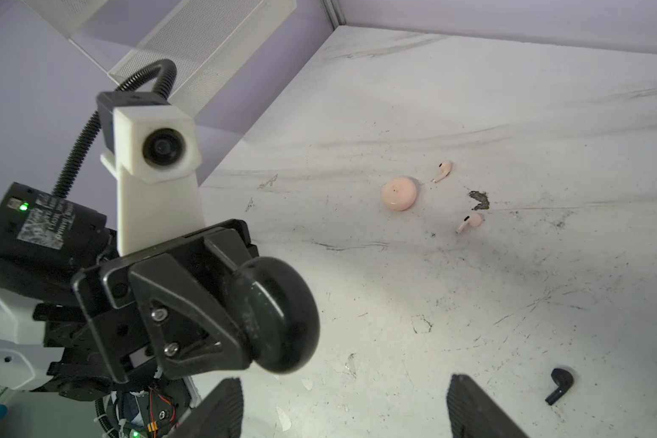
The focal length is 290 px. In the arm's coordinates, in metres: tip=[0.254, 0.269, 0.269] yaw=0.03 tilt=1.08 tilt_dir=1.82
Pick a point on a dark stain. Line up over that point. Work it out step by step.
Dark stain: at (477, 195)
Spot straight below the gripper: (436, 417)
Error right in the picture ≈ 0.093 m
Error up in the picture ≈ 0.232 m
Picture right, in the arm's axes = (cos(yaw), sin(yaw)) = (cos(0.03), sin(0.03)) = (1.000, 0.030)
Picture up, in the arm's axes = (-sin(yaw), cos(yaw)) = (-0.030, 1.000)
Move = error right * picture right + error up * picture up = 0.093 * (1.000, 0.030) + 0.232 * (-0.030, 1.000) = (0.086, 0.235) m
Target = tip + move = (0.254, 0.269) + (0.086, 0.235) = (0.340, 0.504) m
Length of the move = sqrt(0.086^2 + 0.235^2) = 0.250 m
Lined up to begin with (within 0.02 m)? 0.250 >= 0.02, so no
